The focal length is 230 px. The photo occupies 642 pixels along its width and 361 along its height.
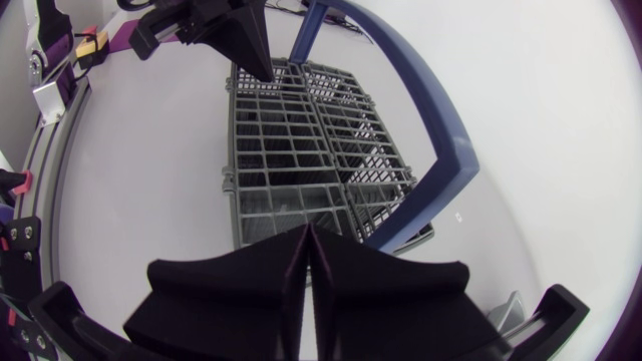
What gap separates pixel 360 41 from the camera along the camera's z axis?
0.758m

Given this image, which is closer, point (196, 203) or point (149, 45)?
point (149, 45)

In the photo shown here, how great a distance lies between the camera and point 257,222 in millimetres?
122

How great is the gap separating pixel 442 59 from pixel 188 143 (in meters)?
0.720

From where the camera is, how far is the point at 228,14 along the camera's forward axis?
0.419 ft

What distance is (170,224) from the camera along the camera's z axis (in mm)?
208

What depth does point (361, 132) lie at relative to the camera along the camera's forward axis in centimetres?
18.8

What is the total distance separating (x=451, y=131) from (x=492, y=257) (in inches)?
17.87

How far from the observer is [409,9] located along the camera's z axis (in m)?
0.610

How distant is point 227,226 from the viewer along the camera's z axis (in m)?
0.231

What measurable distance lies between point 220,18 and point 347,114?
0.136 m

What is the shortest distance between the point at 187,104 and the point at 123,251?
0.236 m

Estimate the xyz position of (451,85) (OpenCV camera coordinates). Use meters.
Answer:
(0.430, -0.256, 0.571)

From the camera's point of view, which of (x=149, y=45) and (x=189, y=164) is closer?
(x=149, y=45)

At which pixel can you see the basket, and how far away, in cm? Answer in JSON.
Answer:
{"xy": [300, 140], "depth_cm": 16.0}

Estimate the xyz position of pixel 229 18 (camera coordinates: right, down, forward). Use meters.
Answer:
(-0.059, -0.109, 0.131)

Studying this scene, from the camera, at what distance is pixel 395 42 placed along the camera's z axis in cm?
9.5

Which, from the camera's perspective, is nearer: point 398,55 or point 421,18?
point 398,55
